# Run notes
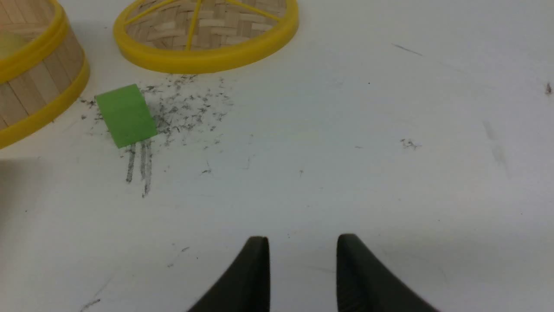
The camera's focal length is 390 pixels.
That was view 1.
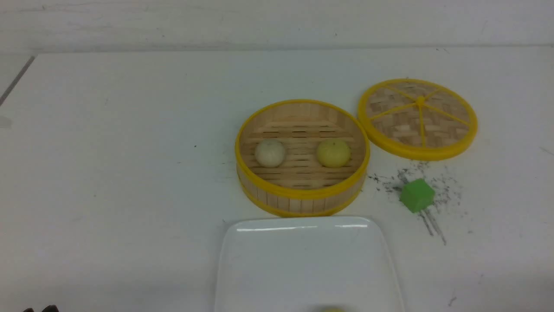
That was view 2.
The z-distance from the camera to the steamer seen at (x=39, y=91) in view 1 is 35.1 cm.
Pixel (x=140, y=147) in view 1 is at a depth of 33.4 cm.
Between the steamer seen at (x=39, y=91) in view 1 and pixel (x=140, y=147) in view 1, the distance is 11.0 cm.
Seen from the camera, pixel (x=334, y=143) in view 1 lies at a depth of 32.4 cm.
